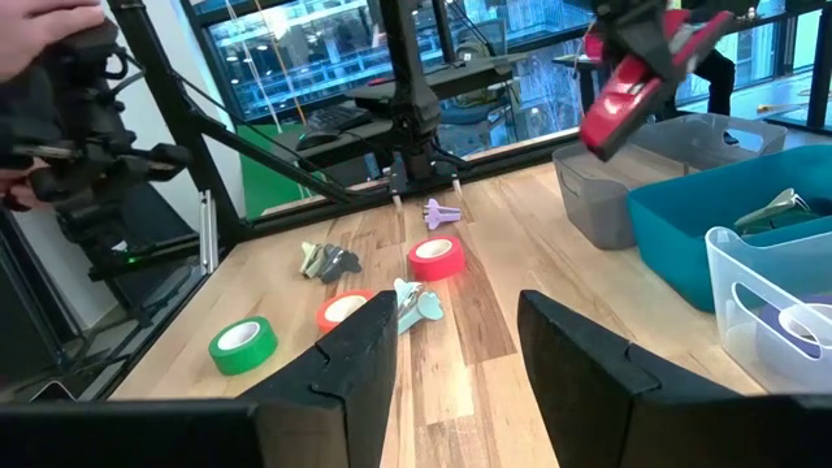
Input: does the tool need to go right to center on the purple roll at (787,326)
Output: yes
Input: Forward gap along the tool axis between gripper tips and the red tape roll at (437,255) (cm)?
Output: 34.2 centimeters from the fingertips.
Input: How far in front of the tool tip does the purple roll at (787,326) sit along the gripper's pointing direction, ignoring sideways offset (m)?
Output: Close to 0.110 meters.
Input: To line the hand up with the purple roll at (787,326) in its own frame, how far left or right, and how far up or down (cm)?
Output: To center the purple roll at (787,326) on the tool axis, the gripper moves 19.9 centimeters to the right and 7.9 centimeters down.
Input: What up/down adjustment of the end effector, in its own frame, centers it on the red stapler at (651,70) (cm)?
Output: In gripper coordinates, the vertical correction needed to align with the red stapler at (651,70) is 6.3 centimeters up.
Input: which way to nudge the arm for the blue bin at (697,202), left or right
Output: Pretty sure it's right.
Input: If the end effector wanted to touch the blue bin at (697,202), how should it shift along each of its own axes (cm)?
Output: In gripper coordinates, the offset from the fingertips to the blue bin at (697,202) is 25.2 centimeters to the right, 5.6 centimeters down and 29.1 centimeters forward.
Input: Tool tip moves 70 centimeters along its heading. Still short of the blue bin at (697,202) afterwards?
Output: no
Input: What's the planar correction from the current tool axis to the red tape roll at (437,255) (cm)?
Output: The gripper should go 0.4 centimeters to the right and 13.4 centimeters down.
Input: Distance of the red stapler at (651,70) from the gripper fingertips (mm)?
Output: It's 414 millimeters.
